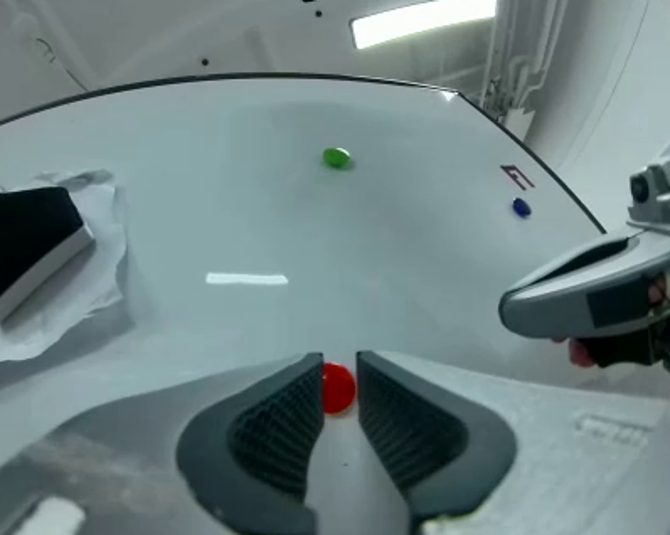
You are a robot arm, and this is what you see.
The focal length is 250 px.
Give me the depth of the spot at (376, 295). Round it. Around 19 cm
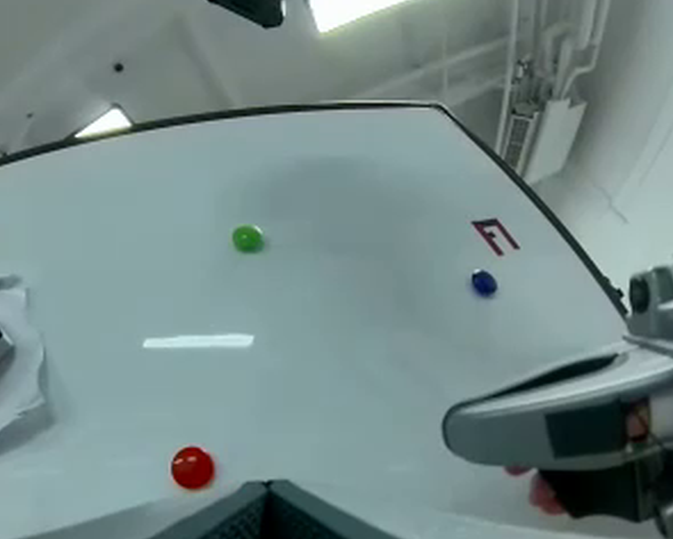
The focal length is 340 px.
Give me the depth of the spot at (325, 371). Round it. Around 28 cm
